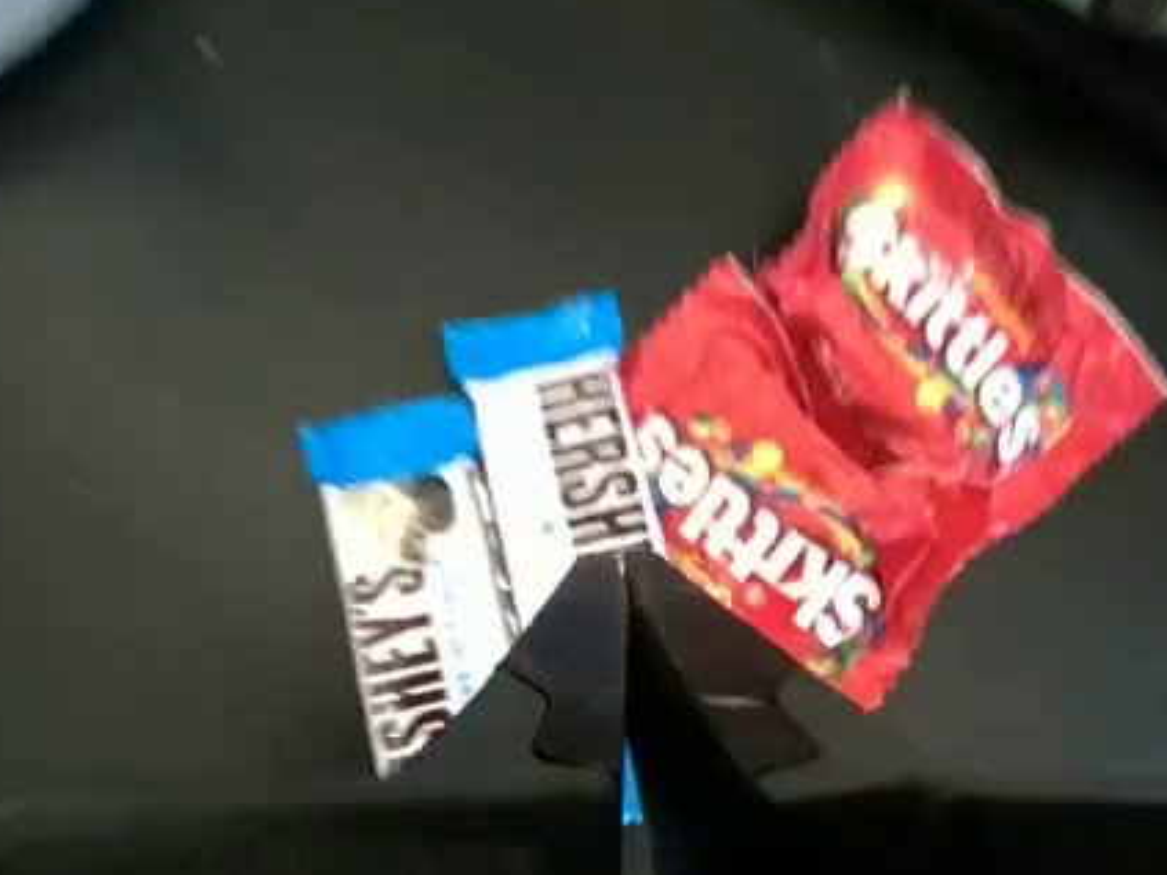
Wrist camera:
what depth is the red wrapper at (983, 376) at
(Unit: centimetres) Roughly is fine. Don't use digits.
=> sixteen centimetres
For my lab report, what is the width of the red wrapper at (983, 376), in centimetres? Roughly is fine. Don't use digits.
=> seven centimetres
